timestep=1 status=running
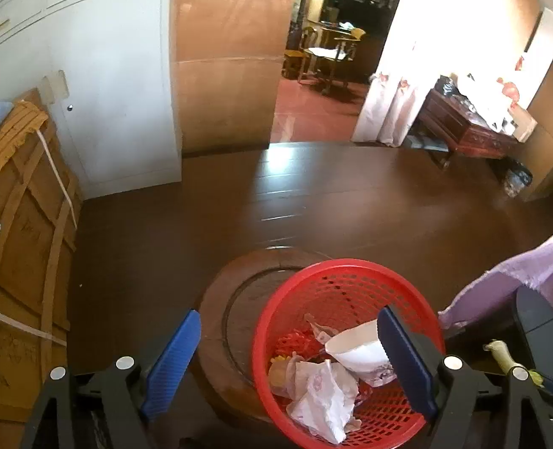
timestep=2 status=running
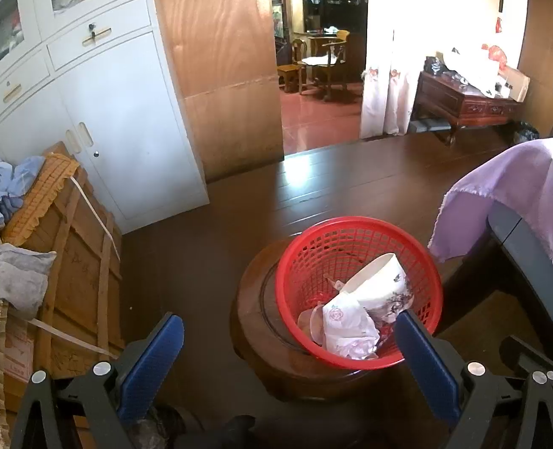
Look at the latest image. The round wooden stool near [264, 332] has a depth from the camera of 42 centimetres.
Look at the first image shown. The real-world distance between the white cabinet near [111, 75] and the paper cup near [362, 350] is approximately 97 centimetres.
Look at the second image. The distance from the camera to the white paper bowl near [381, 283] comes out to 30 centimetres.
